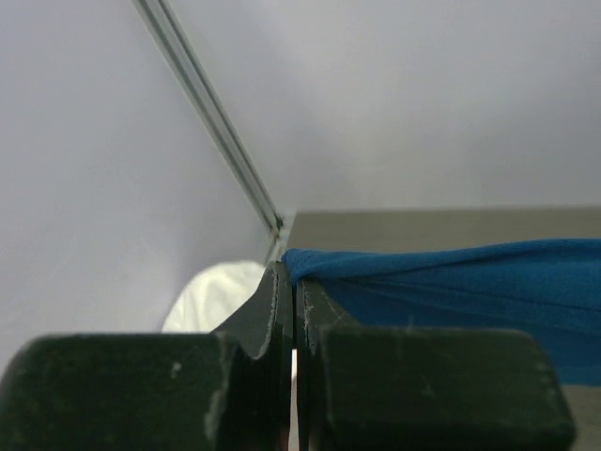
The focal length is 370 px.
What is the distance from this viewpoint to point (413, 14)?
0.417m

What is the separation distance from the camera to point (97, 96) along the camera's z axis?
410 millimetres

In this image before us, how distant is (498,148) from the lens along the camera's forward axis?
528mm

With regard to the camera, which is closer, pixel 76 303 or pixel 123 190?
pixel 76 303

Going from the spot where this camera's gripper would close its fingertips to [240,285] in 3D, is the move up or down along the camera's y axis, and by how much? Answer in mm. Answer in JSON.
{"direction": "down", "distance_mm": 61}

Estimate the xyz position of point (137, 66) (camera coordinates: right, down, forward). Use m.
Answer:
(-0.205, -0.202, 0.458)

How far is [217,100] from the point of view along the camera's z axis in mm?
573

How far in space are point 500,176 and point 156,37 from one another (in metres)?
0.532

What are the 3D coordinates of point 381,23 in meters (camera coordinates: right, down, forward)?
(0.095, -0.242, 0.433)

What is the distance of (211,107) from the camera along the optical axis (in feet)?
1.864

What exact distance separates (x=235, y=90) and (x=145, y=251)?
27.2cm

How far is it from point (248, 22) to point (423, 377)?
524 mm

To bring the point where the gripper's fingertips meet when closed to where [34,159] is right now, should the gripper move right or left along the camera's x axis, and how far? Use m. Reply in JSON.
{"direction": "left", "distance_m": 0.254}

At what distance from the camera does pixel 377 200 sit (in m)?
0.674

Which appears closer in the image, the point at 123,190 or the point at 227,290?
the point at 123,190

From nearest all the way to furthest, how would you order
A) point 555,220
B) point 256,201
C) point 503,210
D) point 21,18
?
point 21,18
point 555,220
point 503,210
point 256,201

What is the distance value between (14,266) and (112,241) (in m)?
0.107

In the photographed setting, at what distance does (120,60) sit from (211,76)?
141 mm

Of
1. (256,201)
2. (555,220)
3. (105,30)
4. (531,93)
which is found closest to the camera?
(105,30)

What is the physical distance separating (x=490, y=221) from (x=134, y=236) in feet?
1.755

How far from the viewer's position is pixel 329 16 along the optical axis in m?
0.441

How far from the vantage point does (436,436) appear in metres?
0.029

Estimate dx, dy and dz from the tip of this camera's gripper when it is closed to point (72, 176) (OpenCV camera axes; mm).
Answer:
(-238, -73, 237)

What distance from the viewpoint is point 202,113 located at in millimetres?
566

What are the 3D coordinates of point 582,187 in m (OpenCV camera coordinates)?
(0.418, -0.060, 0.541)

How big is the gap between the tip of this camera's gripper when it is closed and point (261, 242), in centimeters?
61.1

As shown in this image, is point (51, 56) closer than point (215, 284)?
Yes
